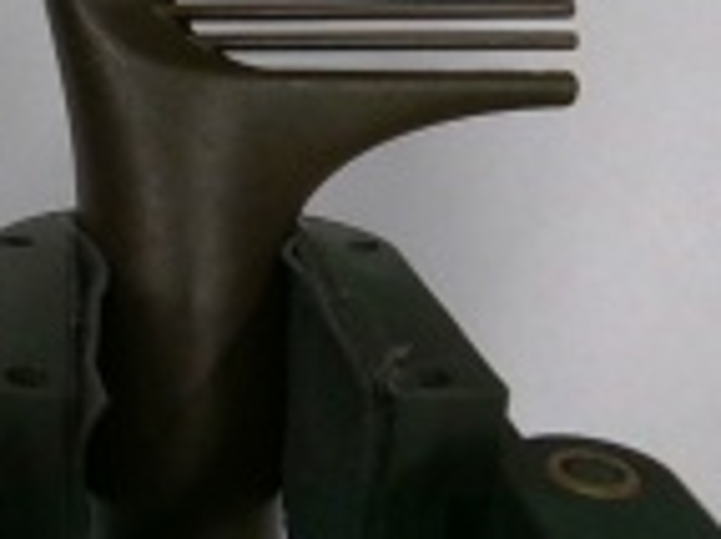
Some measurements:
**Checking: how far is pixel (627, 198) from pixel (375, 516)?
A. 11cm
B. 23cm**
A.

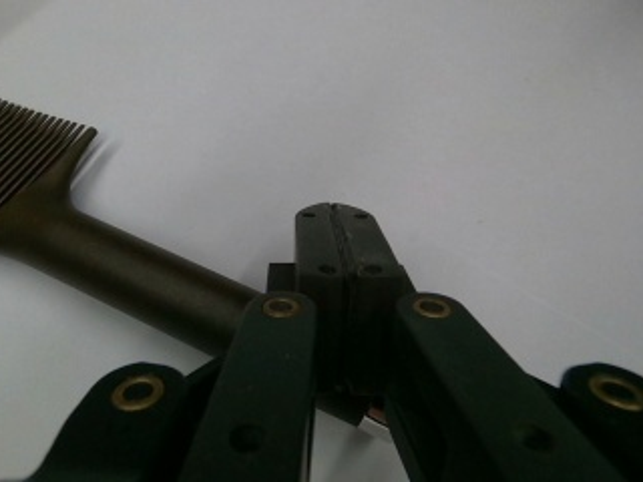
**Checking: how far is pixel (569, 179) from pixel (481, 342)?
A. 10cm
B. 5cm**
A.

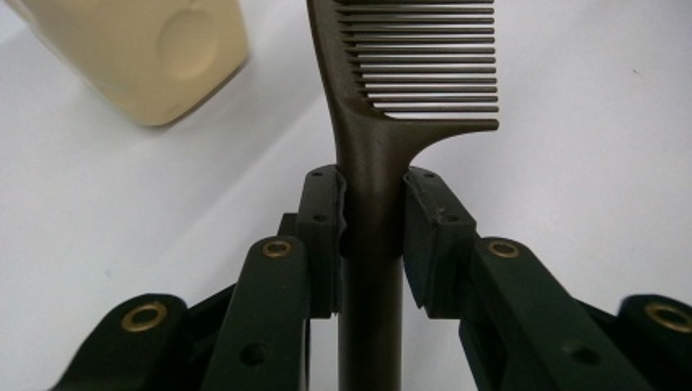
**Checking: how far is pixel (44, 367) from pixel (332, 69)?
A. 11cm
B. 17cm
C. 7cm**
B.

